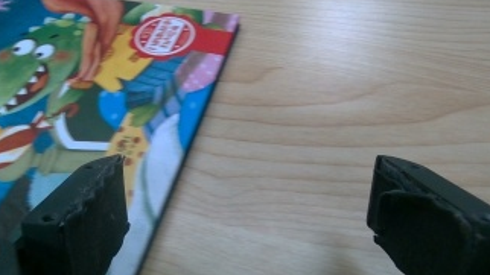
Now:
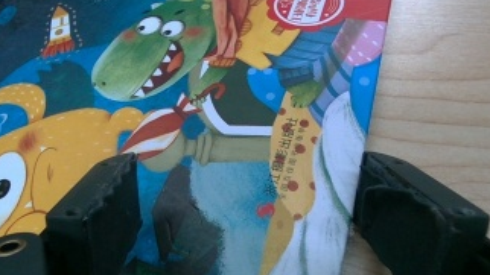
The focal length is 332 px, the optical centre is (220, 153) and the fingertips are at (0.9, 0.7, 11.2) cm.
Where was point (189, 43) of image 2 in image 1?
[56, 65]
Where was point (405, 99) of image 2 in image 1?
[229, 121]
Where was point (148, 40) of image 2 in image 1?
[20, 61]
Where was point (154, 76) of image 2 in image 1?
[18, 95]
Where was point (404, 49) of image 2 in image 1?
[237, 78]
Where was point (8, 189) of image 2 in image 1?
out of view
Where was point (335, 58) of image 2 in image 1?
[174, 84]
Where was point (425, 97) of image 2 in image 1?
[244, 120]
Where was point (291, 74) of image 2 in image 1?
[136, 97]
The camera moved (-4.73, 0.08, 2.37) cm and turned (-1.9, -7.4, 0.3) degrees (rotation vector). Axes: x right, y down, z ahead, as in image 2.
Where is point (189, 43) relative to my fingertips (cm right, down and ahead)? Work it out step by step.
In image 1: (56, 65)
Lens distortion: small
With the camera's turn undone = (56, 65) rotated by (1.9, 7.4, -0.3) degrees = (105, 59)
Parallax in x = 105 − 189 = -84 px
Pixels from centre = 105 − 220 = -115 px
Depth = (focal length × move right − pixels from centre × move ahead) / parallax = (332 × (-4.73) − (-115) × 2.37) / (-84) = (-1570.36 − (-272.55)) / (-84) = -1297.81 / (-84) = 15.5 cm
Right of the camera = (x − centre x) × depth / focal length = (189 − 220) × 15.5 / 332 = -1.4 cm
Down from the camera = (y − centre y) × depth / focal length = (43 − 153) × 15.5 / 332 = -5.1 cm
From the fingertips = (right, down, depth) − fingertips = (-1.4, -5.1, 15.5) − (0.9, 0.7, 11.2) = (-2.3, -5.8, 4.3) cm
Is that point where the fingertips would close? no
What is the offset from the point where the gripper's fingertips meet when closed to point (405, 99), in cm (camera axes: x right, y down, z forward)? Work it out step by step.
In image 1: (229, 121)
Lens distortion: small
With the camera's turn undone = (229, 121) rotated by (1.9, 7.4, -0.3) degrees = (272, 109)
Parallax in x = 272 − 405 = -133 px
Pixels from centre = 272 − 220 = 52 px
Depth = (focal length × move right − pixels from centre × move ahead) / parallax = (332 × (-4.73) − 52 × 2.37) / (-133) = (-1570.36 − 123.24) / (-133) = -1693.6 / (-133) = 12.7 cm
Right of the camera = (x − centre x) × depth / focal length = (405 − 220) × 12.7 / 332 = 7.1 cm
Down from the camera = (y − centre y) × depth / focal length = (99 − 153) × 12.7 / 332 = -2.1 cm
From the fingertips = (right, down, depth) − fingertips = (7.1, -2.1, 12.7) − (0.9, 0.7, 11.2) = (6.2, -2.8, 1.5) cm
Is that point where the fingertips would close? no
